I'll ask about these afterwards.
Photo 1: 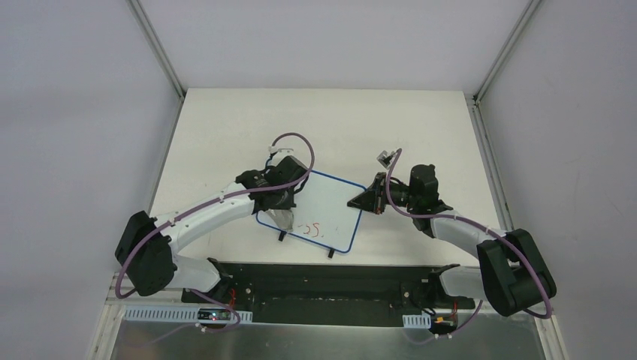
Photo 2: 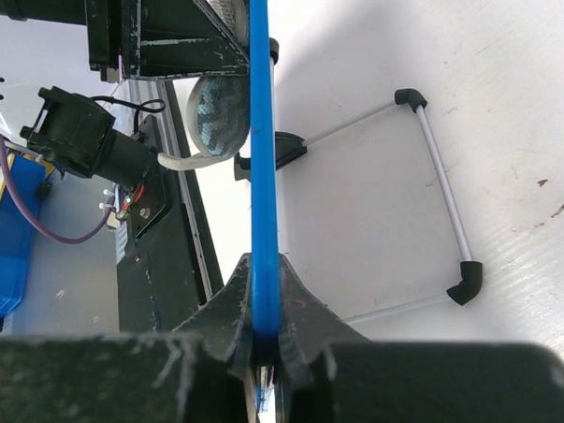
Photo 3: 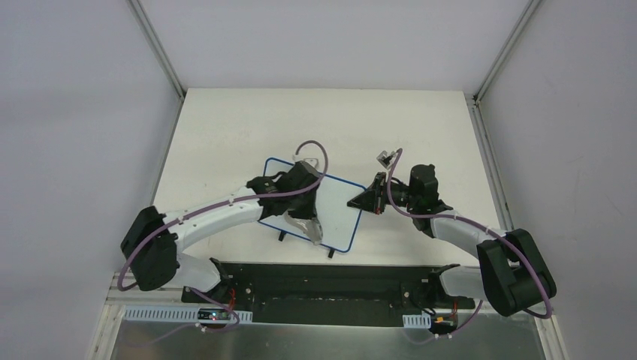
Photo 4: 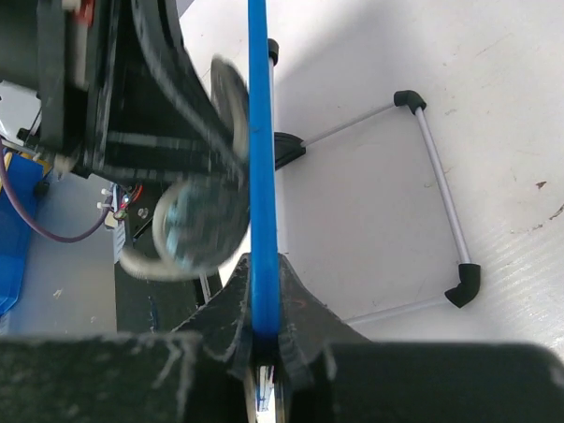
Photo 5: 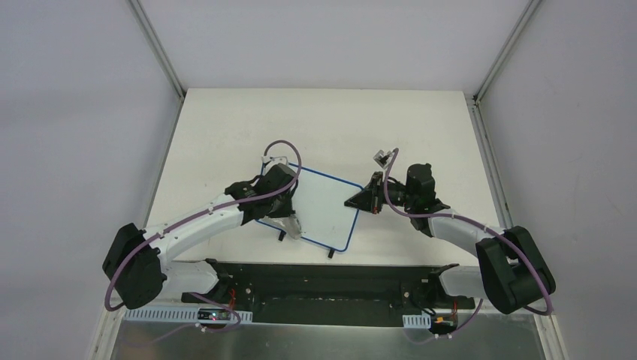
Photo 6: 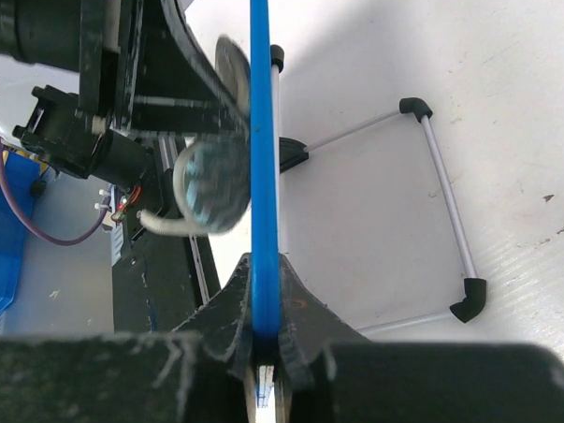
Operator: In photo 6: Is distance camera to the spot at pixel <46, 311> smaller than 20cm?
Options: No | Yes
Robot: No
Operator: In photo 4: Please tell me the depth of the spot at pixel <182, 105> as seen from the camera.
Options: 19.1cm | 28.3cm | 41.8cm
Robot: 19.1cm
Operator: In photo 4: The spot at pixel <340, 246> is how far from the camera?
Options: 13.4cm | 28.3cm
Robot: 28.3cm
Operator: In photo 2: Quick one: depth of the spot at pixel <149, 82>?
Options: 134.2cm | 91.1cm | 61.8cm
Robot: 61.8cm
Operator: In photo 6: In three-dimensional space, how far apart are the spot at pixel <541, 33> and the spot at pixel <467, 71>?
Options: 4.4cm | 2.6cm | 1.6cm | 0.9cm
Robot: 4.4cm
